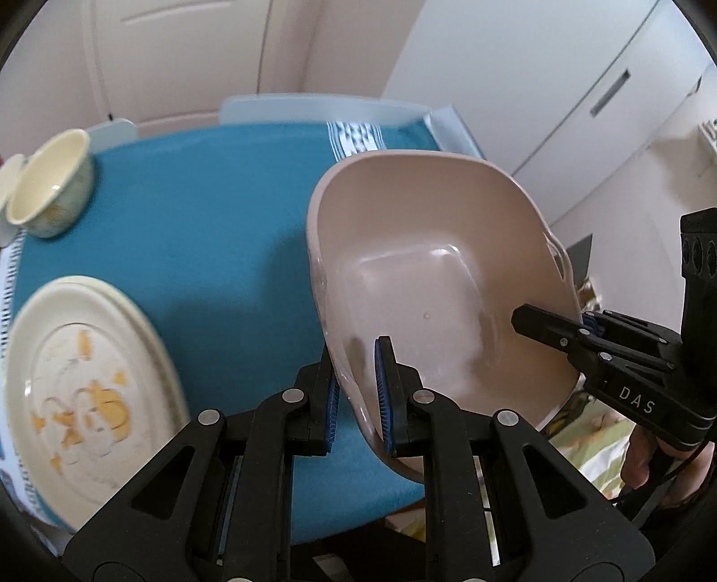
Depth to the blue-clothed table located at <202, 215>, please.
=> Approximately 0.191 meters.
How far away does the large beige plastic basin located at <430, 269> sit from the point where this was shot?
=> Approximately 0.182 meters.
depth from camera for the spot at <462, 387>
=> Approximately 0.155 meters.
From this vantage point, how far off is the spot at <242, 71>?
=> Approximately 0.706 meters.
